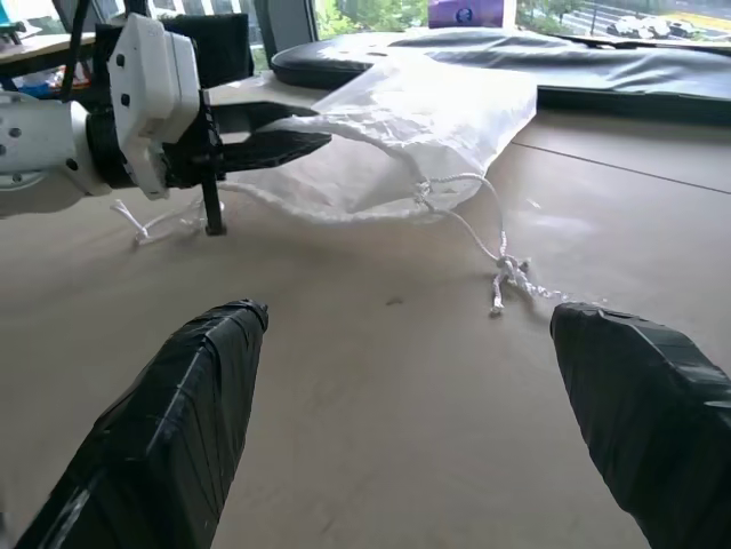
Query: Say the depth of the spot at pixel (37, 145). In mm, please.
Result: Approx. 236 mm
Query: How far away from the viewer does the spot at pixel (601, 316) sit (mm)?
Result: Approx. 82 mm
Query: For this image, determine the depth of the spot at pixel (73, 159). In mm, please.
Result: Approx. 240 mm
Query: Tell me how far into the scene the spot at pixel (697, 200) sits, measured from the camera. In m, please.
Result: Approx. 0.274 m
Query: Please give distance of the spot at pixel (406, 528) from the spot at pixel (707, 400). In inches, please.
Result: Approx. 4.3 in
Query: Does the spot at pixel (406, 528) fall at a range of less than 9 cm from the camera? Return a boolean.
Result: False
